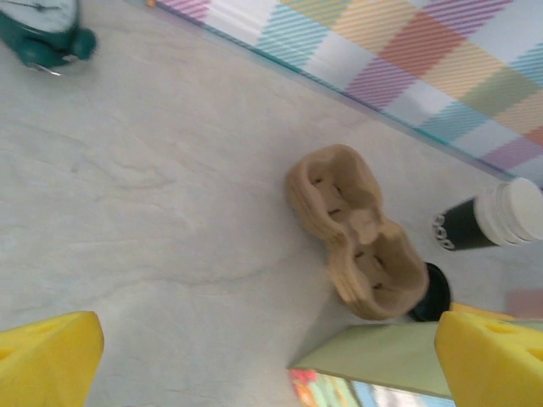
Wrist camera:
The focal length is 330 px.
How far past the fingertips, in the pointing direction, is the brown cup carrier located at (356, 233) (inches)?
The fingertips would draw even with the brown cup carrier located at (356, 233) after a forward move of 10.5in.

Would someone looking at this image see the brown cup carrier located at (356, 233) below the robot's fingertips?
No.

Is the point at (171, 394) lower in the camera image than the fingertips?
Yes.

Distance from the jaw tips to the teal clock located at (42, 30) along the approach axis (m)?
The remaining forward travel before the fingers are even with the teal clock located at (42, 30) is 0.321m.

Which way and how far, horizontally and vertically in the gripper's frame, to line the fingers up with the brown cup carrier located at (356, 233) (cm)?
To center the brown cup carrier located at (356, 233) on the tool axis, the gripper moves 10.5cm right and 12.8cm down.

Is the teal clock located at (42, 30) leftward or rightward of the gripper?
In this image, the teal clock located at (42, 30) sits on the gripper's left.

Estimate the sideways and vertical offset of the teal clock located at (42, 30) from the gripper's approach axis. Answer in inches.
The alignment correction needed for the teal clock located at (42, 30) in the gripper's frame is 9.2in left and 3.4in up.

